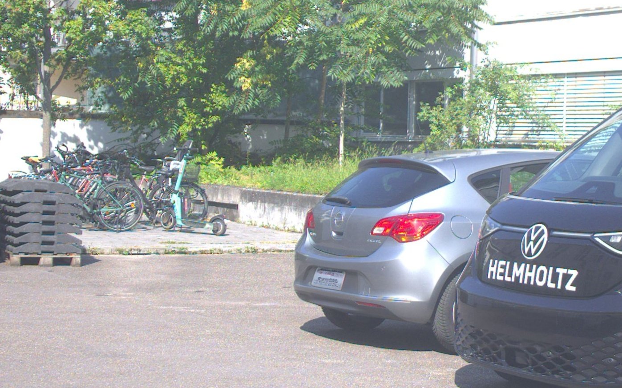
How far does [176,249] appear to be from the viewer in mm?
19614

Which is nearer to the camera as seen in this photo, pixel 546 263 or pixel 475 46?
pixel 546 263

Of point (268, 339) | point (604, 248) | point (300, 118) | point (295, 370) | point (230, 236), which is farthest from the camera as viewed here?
point (300, 118)

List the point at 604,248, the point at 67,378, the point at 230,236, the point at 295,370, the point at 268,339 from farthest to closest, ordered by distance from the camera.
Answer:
1. the point at 230,236
2. the point at 268,339
3. the point at 295,370
4. the point at 67,378
5. the point at 604,248

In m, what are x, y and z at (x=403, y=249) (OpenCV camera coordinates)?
(0.65, 0.39, 10.71)

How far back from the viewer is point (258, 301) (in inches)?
565

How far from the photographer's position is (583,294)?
27.1 feet

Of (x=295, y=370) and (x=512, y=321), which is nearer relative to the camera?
(x=512, y=321)

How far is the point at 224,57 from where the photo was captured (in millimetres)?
27061

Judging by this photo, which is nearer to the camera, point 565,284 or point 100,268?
point 565,284

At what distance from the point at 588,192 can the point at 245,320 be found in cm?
466

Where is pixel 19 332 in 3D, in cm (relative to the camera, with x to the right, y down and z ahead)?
(-219, 103, 1148)

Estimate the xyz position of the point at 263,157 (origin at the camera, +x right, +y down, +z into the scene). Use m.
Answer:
(-0.98, -0.74, 31.18)

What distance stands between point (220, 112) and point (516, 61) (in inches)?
215

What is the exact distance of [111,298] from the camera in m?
14.8

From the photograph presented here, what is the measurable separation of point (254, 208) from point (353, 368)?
1427 centimetres

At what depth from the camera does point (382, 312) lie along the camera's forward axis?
35.4 feet

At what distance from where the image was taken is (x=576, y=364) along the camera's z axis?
839 centimetres

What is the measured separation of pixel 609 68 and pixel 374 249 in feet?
49.1

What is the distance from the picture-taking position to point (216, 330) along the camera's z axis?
12.0m

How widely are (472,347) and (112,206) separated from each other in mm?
13392

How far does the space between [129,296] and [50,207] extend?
9.61ft

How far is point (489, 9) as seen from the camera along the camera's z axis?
24.4m
